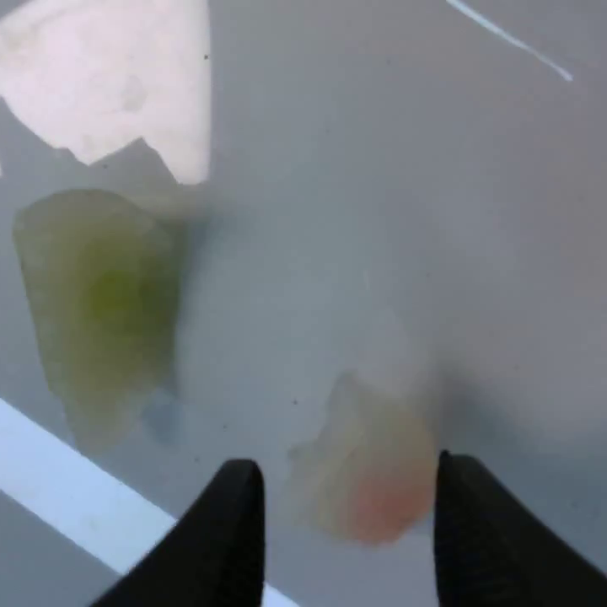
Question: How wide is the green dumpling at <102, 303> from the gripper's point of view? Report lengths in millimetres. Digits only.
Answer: 37

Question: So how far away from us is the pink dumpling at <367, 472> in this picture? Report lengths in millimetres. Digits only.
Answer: 176

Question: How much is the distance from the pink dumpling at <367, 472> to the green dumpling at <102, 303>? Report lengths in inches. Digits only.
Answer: 2.9

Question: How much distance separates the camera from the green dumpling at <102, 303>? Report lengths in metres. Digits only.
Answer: 0.178

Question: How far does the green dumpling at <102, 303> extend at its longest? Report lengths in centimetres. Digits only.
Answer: 5.5

